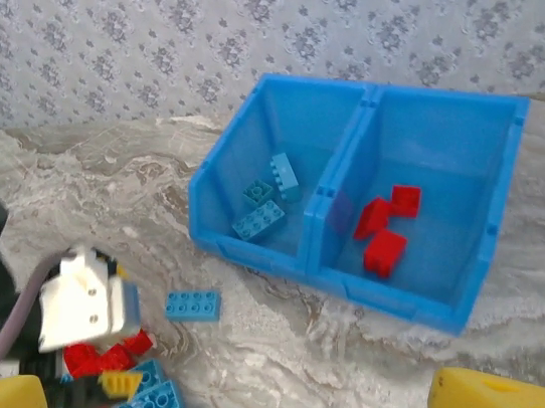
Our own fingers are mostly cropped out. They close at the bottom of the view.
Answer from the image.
<question>How far must the jaws travel forward to reach the level of the blue bin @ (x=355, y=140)? Answer in inches. Round it.</question>
<answer>~14 inches</answer>
<question>Am I to the right of the blue bin, meaning I should slide left?</question>
<answer>nope</answer>
